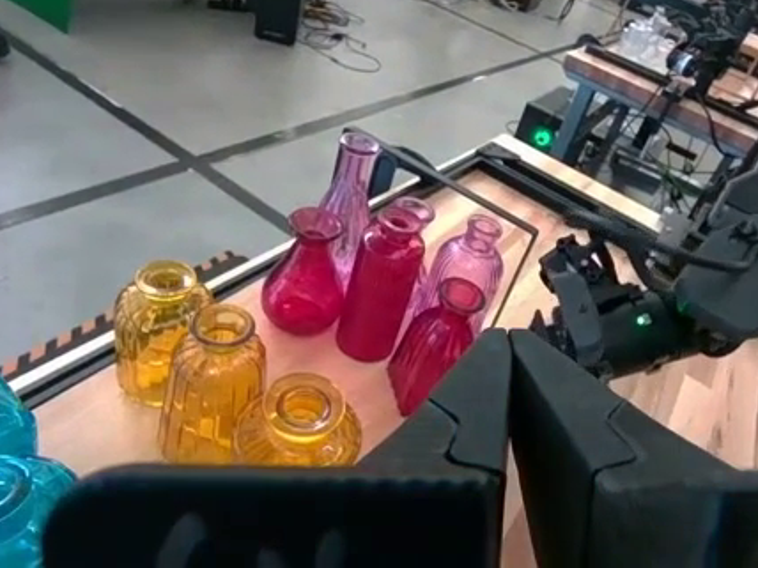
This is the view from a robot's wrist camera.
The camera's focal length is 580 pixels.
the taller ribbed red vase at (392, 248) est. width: 5 centimetres
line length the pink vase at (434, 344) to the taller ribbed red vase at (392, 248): 8 centimetres
